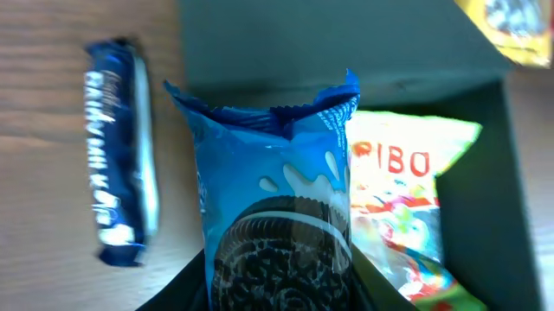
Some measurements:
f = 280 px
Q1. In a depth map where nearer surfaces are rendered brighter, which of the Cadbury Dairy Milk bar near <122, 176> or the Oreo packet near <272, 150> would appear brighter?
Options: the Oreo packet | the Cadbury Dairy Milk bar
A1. the Oreo packet

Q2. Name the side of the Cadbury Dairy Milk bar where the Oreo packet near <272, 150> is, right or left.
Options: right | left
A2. right

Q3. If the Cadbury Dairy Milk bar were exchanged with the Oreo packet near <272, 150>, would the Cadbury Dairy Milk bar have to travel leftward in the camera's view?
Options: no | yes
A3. no

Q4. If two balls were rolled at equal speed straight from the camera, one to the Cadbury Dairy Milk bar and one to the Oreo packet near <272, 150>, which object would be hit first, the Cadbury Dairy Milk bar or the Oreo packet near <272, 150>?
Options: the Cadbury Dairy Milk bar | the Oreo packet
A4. the Oreo packet

